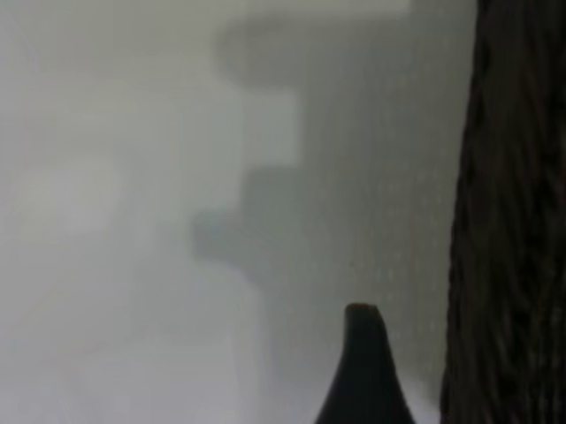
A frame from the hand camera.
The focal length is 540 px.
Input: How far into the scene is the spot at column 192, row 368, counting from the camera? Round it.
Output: About 28 centimetres
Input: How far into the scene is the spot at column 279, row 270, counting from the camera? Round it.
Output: About 27 centimetres
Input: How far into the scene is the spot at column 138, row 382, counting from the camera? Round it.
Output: About 28 centimetres
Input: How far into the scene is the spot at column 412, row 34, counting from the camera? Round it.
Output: About 25 centimetres
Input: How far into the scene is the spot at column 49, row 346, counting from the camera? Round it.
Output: About 28 centimetres
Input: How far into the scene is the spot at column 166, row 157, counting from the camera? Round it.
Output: About 26 centimetres
